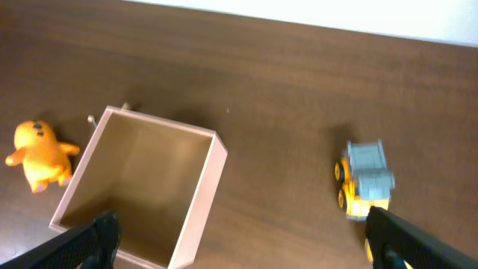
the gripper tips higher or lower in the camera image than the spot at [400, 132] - lower
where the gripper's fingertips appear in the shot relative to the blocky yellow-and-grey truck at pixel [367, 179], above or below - below
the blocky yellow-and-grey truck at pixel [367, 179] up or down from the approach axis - down
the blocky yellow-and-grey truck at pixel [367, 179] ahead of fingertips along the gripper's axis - 19.2 cm
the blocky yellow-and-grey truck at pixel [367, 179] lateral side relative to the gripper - right
